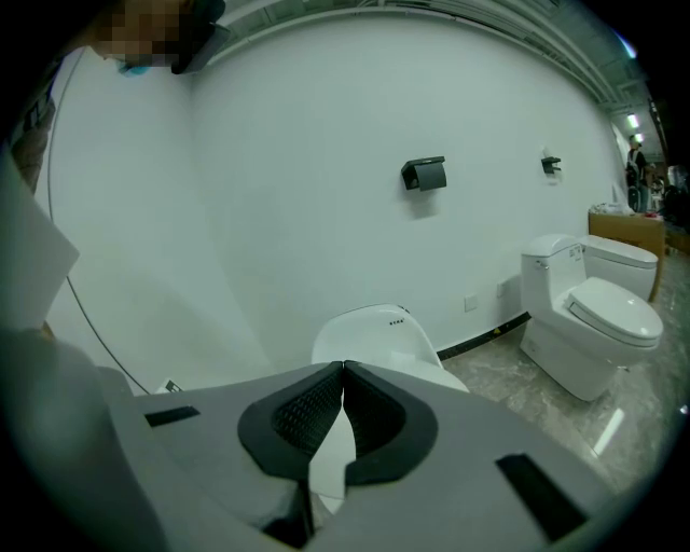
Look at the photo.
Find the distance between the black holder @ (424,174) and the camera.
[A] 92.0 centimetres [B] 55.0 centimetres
[B]
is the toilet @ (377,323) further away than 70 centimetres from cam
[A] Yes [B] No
[B]
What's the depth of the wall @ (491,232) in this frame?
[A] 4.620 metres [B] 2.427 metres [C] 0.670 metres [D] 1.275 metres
[C]
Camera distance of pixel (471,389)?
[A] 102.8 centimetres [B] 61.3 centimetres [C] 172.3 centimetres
[B]
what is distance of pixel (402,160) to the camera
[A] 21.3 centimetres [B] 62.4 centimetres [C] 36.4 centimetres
[B]
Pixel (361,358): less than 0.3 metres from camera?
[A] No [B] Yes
[A]
